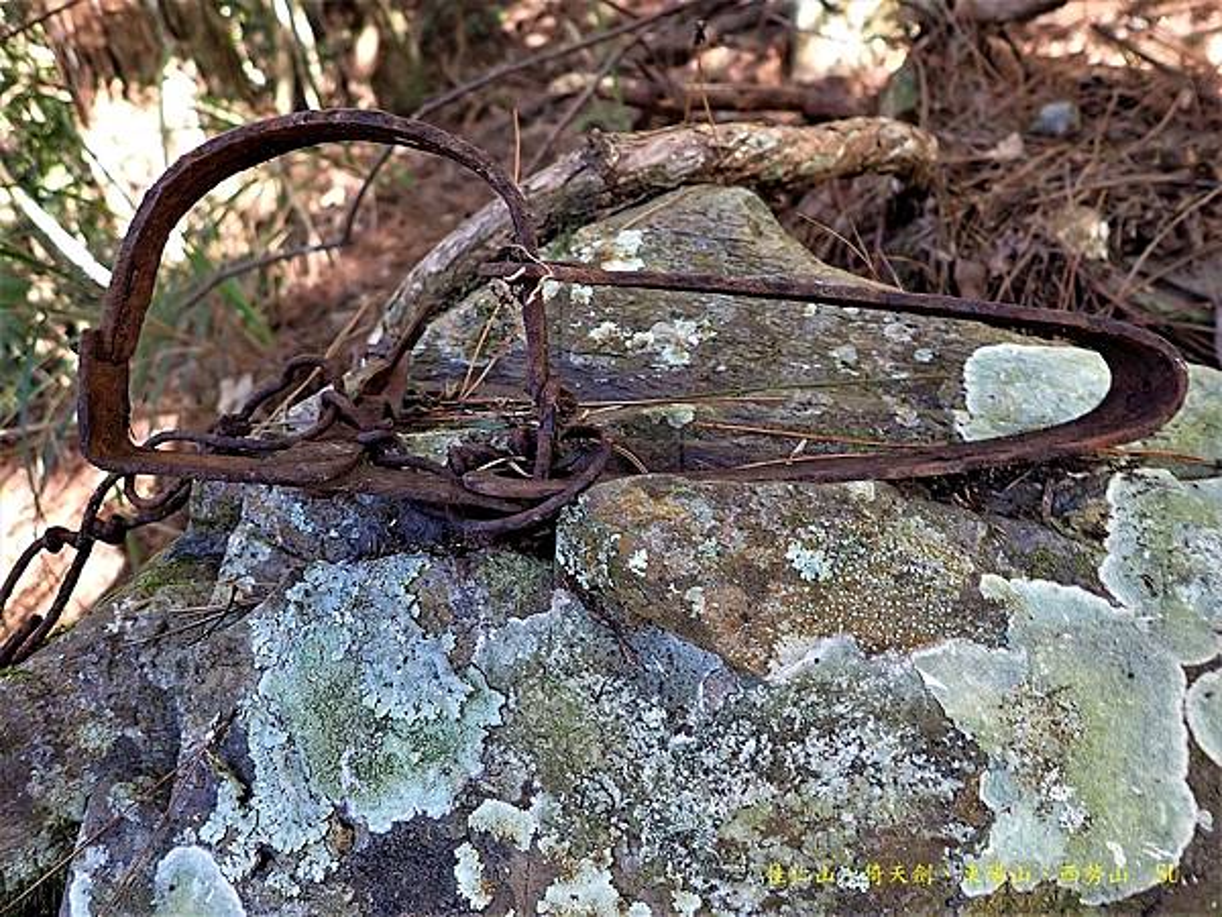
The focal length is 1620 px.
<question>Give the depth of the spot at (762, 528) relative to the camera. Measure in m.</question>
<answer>0.343m from the camera.</answer>
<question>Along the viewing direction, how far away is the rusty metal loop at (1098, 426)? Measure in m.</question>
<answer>Looks like 0.364m.</answer>
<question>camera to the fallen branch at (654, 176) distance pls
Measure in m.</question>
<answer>Roughly 0.434m.</answer>
